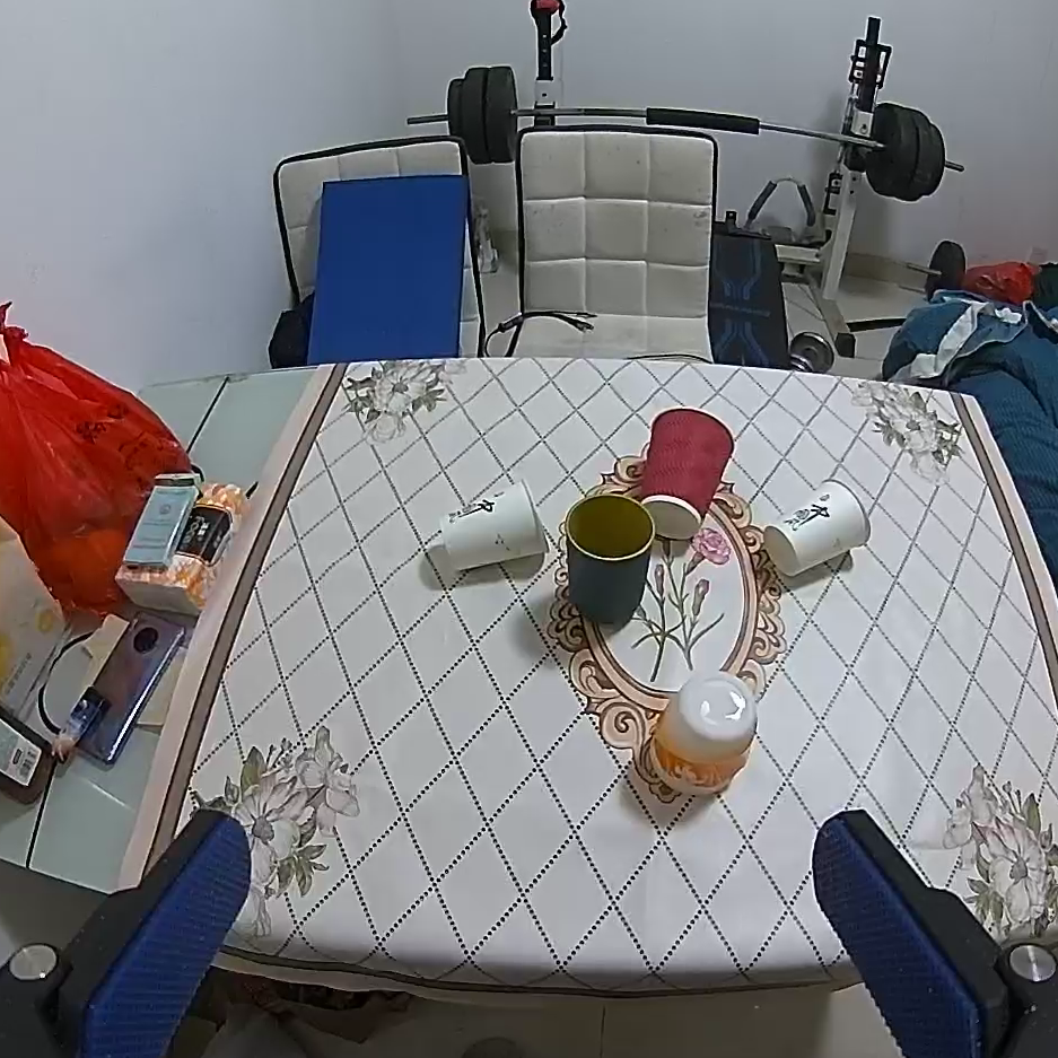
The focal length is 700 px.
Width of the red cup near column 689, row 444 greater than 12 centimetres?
No
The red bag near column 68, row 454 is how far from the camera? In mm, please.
580 millimetres
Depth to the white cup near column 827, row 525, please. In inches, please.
23.3 inches
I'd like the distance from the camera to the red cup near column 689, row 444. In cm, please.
63.7 centimetres
